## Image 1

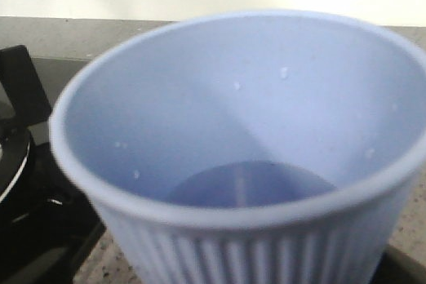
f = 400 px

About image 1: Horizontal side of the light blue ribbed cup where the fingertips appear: left
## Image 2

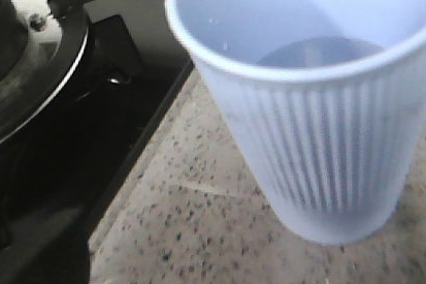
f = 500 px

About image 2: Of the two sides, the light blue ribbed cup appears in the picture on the right.
